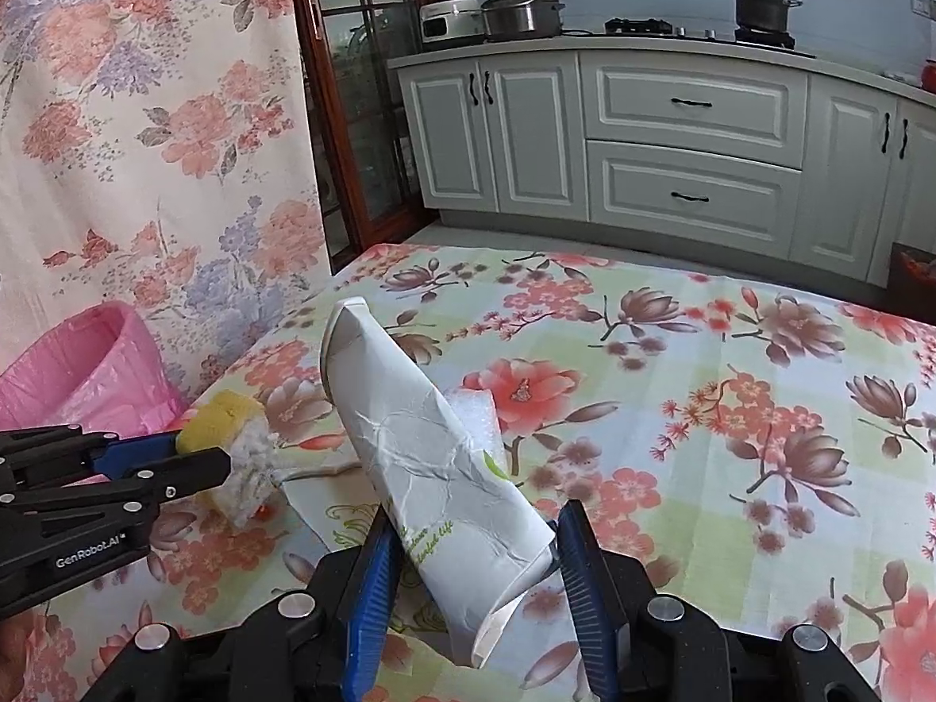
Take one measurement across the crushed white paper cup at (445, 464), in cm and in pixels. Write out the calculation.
Real span ≈ 2.7 cm
Edges: (378, 496), (488, 444)
Span in pixels = sqrt((488 - 378)^2 + (496 - 444)^2) = 122 px
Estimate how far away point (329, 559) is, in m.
0.10
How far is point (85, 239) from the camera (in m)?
0.41
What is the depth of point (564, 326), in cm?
35.9
